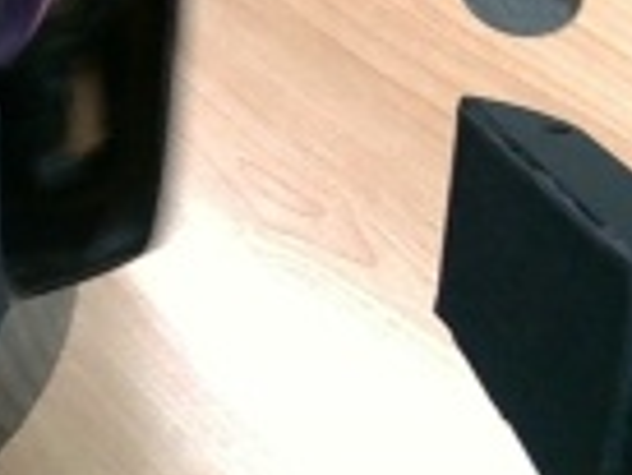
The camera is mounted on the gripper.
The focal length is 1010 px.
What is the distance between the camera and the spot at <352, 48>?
I'd say 39.6 cm.

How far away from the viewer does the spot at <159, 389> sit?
I'd say 34.4 cm.

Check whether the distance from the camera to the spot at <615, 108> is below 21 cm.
No.

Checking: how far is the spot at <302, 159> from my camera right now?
It's 37.8 cm away.

